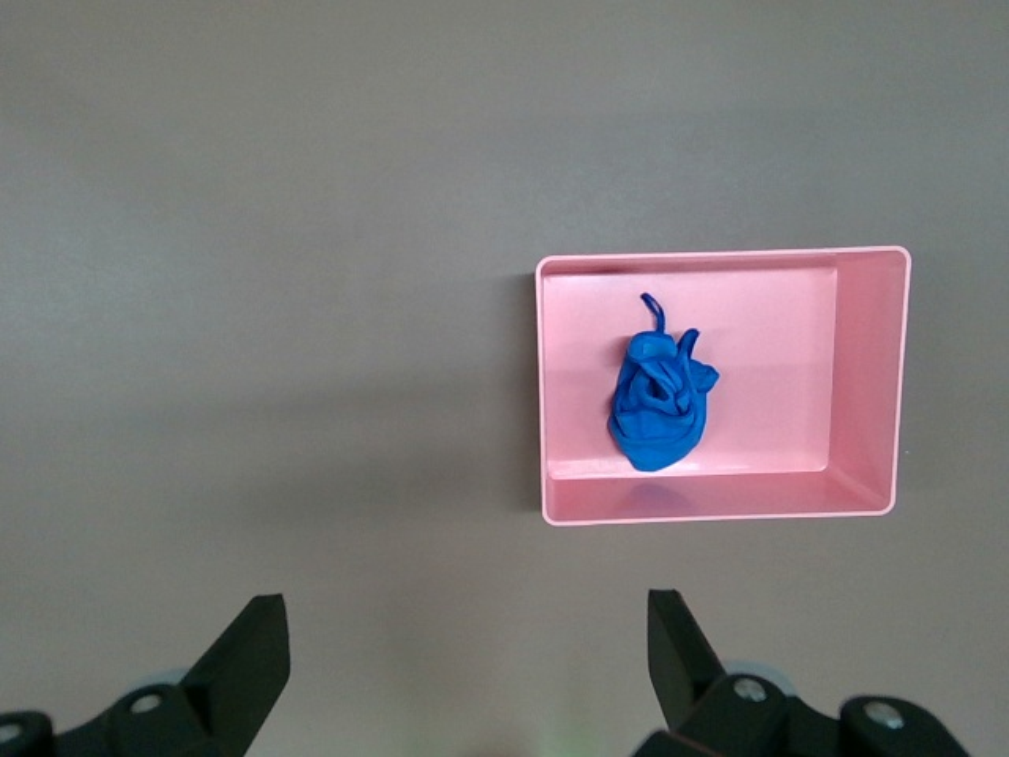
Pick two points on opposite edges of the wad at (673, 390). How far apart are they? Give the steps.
Physical size ≈ 9.1 cm
Edges: (618, 375), (706, 399)
Size in pixels = √((706 − 618)² + (399 − 375)²) = 91 px
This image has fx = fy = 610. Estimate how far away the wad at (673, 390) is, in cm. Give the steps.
Depth = focal length × physical size ÷ size in pixels = 610 × 9.1 ÷ 91 = 61.0 cm
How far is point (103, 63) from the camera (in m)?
0.589
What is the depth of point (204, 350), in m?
0.634
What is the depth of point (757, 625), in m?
0.677
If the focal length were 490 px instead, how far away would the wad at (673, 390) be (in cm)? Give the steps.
Depth = focal length × physical size ÷ size in pixels = 490 × 9.1 ÷ 91 = 49.0 cm
